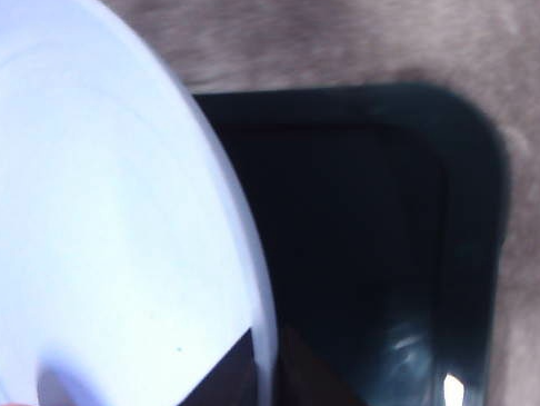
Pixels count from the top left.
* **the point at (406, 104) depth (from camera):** 0.120 metres
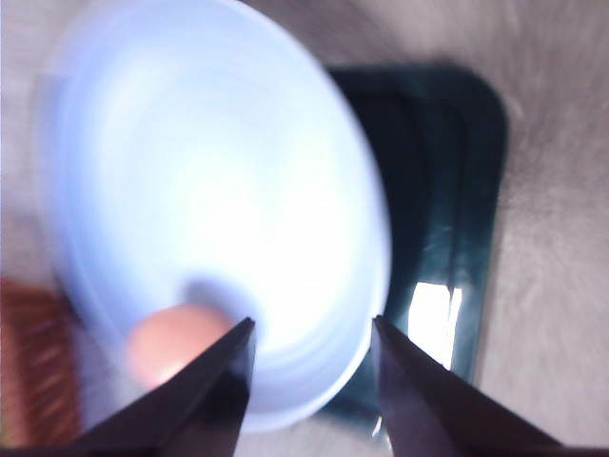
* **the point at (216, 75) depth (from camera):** 0.182 metres
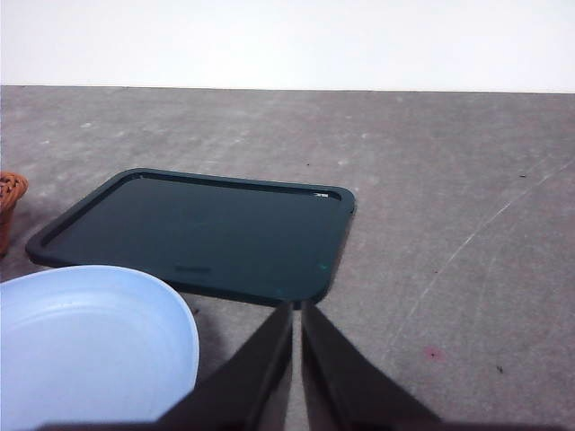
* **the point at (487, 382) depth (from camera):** 0.231 metres
